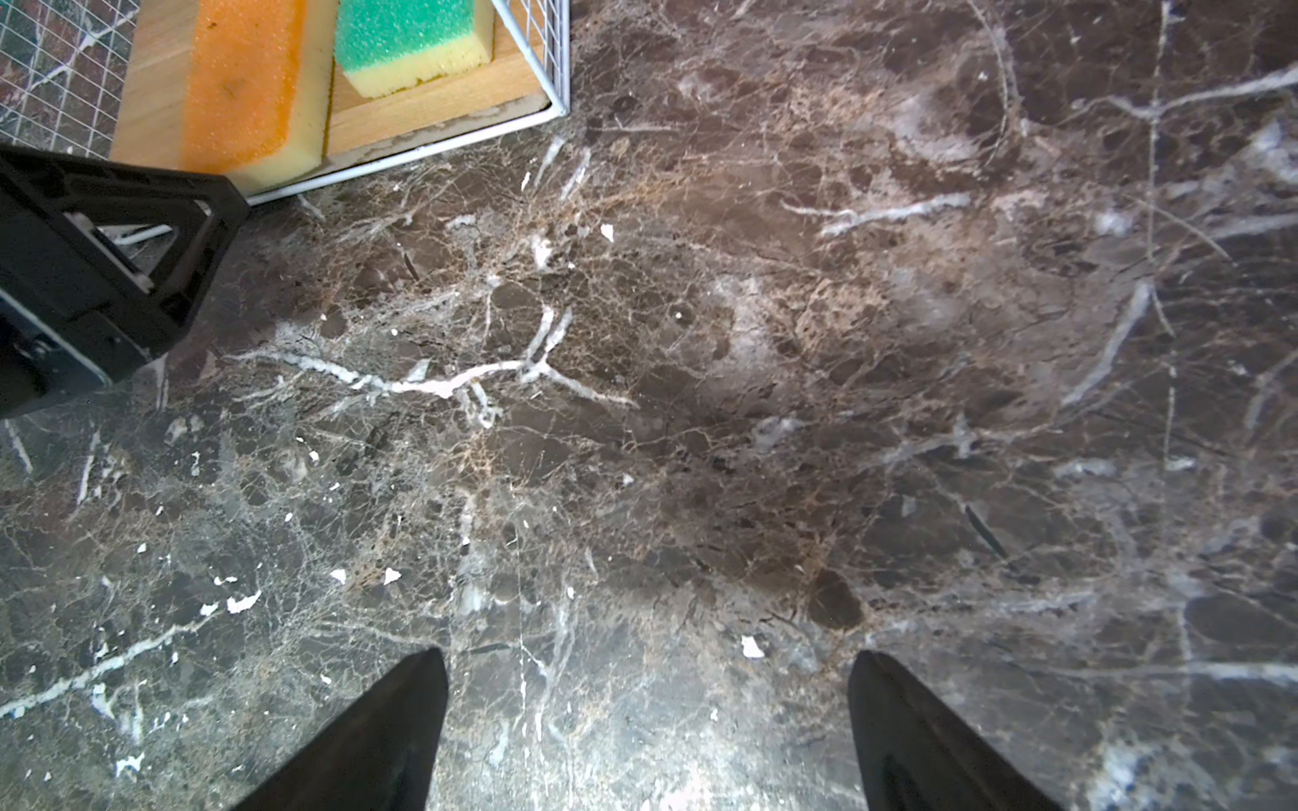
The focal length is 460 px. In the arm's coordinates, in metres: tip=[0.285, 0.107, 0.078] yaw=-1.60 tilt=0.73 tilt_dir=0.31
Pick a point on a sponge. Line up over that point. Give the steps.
Sponge: pixel (407, 43)
Going straight down, the gripper lands at: (696, 617)
Gap right in the picture ≈ -0.110 m
Gap up in the picture ≈ 0.221 m
Picture right, in the arm's axes = (cos(yaw), sin(yaw)) = (cos(-1.60), sin(-1.60)) = (-0.029, -1.000)
Picture up, in the arm's axes = (-sin(yaw), cos(yaw)) = (1.000, -0.029)
Move = gap right × picture right + gap up × picture up = -0.110 × (-0.029, -1.000) + 0.221 × (1.000, -0.029) = (0.224, 0.104) m
Goal = tip + move = (0.285, 0.107) + (0.224, 0.104) = (0.509, 0.211) m
Length of the move = √(0.224² + 0.104²) = 0.247 m
Lined up before moving (within 0.02 m)? 0.247 ≥ 0.02, so no
